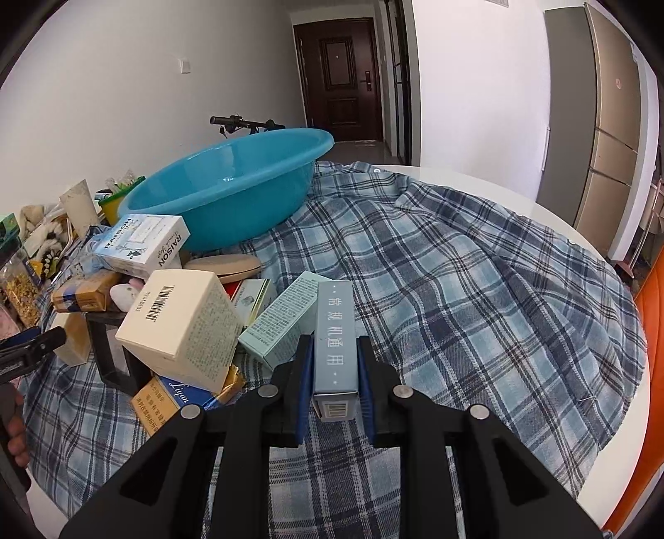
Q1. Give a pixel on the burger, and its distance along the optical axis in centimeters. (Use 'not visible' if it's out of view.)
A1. not visible

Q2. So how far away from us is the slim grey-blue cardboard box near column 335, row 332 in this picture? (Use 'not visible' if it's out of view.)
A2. Roughly 11.5 cm.

